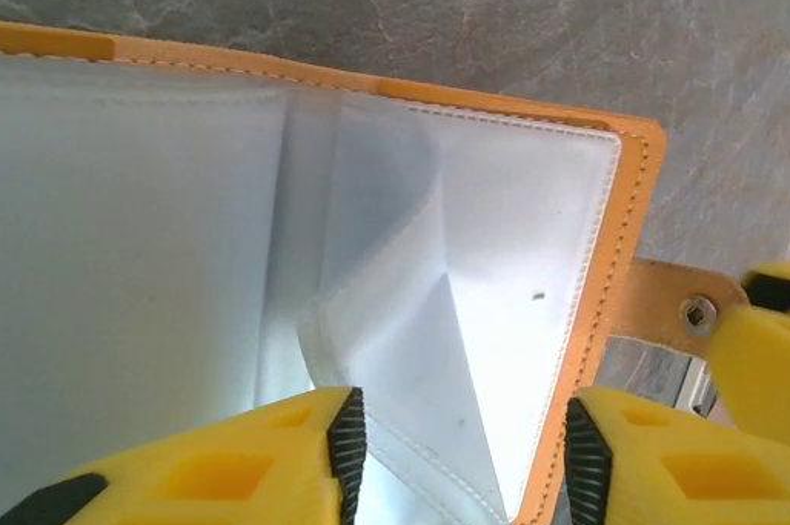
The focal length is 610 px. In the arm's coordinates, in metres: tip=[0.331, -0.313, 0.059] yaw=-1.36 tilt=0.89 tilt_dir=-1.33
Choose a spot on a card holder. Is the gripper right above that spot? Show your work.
Card holder: at (408, 215)
Where the gripper would land: (311, 322)
Gap right in the image ≈ 0.016 m
Gap up in the image ≈ 0.019 m
Image right, in the arm's axes = (cos(yaw), sin(yaw)) = (cos(-1.36), sin(-1.36)) = (0.209, -0.978)
Image up, in the arm's axes = (-sin(yaw), cos(yaw)) = (0.978, 0.209)
Move = gap right * image right + gap up * image up = 0.016 * (0.209, -0.978) + 0.019 * (0.978, 0.209) = (0.022, -0.012) m
New position = tip + move = (0.331, -0.313) + (0.022, -0.012) = (0.353, -0.325) m
Length of the move = sqrt(0.022^2 + (-0.012)^2) = 0.025 m
Lined up (within 0.02 m)? 0.025 >= 0.02, so no
